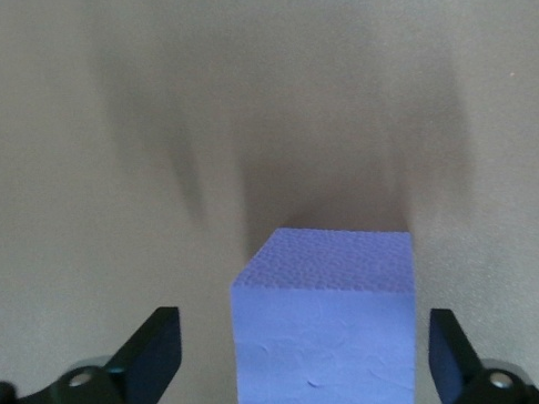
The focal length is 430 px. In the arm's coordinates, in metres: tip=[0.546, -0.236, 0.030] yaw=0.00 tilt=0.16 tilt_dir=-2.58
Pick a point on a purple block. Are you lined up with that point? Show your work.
Purple block: at (323, 345)
Going straight down, the gripper lands at: (304, 333)
Error right in the image ≈ 0.011 m
Error up in the image ≈ 0.011 m, ignoring height (the point only appears below the landing spot because of the viewpoint)
Image right, in the arm's axes = (cos(yaw), sin(yaw)) = (cos(0.00), sin(0.00)) = (1.000, 0.000)
Image up, in the arm's axes = (-sin(yaw), cos(yaw)) = (0.000, 1.000)
Move = error right · image right + error up · image up = 0.011 · (1.000, 0.000) + 0.011 · (0.000, 1.000) = (0.011, 0.011) m
New position = tip + move = (0.546, -0.236) + (0.011, 0.011) = (0.557, -0.225) m
Length of the move = √(0.011² + 0.011²) = 0.016 m
Lined up (within 0.02 m)? 0.016 < 0.02, so yes
